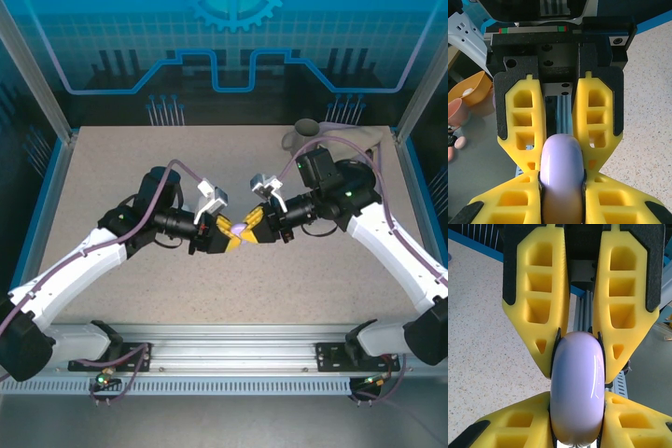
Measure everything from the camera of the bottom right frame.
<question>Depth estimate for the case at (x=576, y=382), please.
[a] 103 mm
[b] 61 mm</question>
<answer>[b] 61 mm</answer>
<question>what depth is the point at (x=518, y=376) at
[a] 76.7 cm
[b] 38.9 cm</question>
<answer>[b] 38.9 cm</answer>
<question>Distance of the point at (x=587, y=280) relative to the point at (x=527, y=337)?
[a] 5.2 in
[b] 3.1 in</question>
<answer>[b] 3.1 in</answer>
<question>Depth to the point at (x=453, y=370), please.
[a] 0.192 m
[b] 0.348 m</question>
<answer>[b] 0.348 m</answer>
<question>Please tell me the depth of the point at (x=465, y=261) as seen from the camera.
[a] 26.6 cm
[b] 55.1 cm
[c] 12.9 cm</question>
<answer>[b] 55.1 cm</answer>
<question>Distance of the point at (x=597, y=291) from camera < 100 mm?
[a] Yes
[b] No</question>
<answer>[a] Yes</answer>
